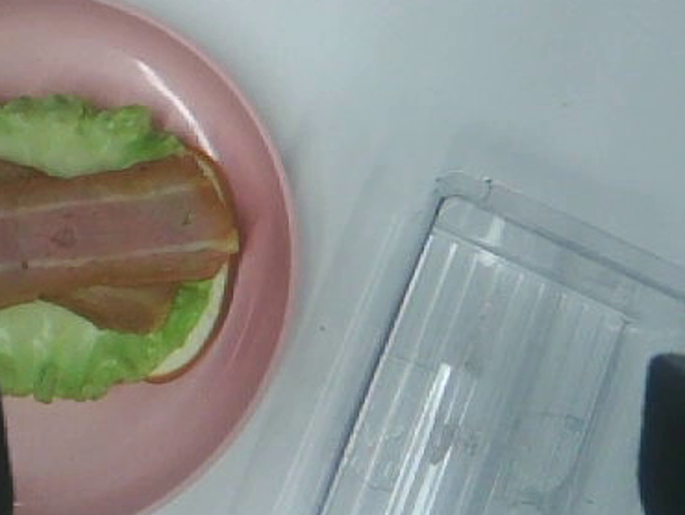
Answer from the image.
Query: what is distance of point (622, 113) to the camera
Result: 426 mm
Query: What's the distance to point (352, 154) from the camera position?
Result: 397 mm
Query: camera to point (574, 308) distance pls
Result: 417 mm
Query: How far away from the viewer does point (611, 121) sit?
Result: 425 mm
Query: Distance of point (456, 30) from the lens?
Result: 410 mm
